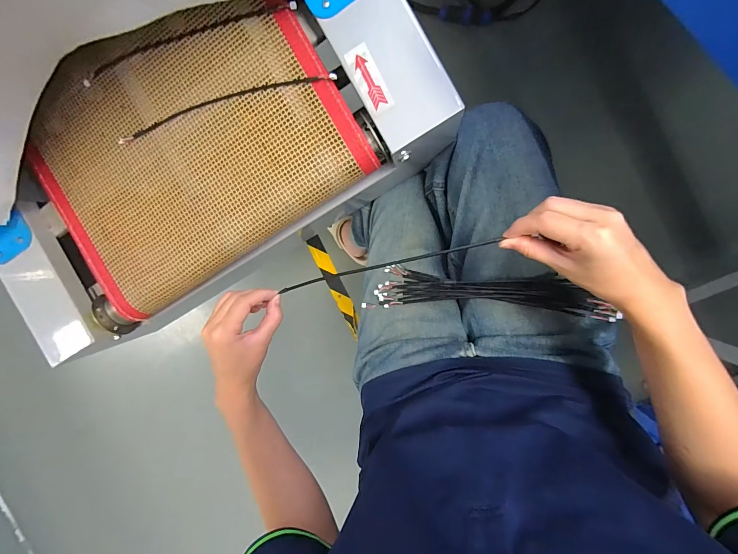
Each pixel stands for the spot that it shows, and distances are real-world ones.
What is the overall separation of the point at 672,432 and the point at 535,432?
0.102m

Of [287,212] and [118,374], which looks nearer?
[287,212]

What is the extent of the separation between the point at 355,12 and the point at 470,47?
2.223 ft

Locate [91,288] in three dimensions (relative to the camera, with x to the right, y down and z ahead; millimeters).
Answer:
(-398, 17, 480)

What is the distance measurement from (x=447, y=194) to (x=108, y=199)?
449mm

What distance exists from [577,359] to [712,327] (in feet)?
2.072

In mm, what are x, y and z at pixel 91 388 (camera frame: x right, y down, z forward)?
(-1329, 531, 1603)

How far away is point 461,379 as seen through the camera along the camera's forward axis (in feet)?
1.285

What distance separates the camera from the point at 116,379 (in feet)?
5.543

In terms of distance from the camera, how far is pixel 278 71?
0.380 metres

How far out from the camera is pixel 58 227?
0.469 meters

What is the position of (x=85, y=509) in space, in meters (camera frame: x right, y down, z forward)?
(-1.281, 1.050, 1.518)

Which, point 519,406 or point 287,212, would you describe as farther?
point 287,212

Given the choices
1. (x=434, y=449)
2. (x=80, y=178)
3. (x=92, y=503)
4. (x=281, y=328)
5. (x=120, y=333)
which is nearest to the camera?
(x=434, y=449)

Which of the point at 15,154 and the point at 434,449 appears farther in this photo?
the point at 15,154

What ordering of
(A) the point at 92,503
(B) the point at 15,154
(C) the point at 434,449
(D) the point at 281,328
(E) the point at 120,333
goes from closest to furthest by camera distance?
(C) the point at 434,449
(B) the point at 15,154
(E) the point at 120,333
(D) the point at 281,328
(A) the point at 92,503

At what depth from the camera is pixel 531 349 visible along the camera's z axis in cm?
41.4

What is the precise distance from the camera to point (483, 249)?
0.448m

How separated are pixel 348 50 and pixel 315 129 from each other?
0.280 ft

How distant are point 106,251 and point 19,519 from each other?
5.757 feet

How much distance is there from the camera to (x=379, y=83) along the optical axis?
35.1cm

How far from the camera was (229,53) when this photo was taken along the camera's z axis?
38.7cm

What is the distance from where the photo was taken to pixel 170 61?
1.300 feet
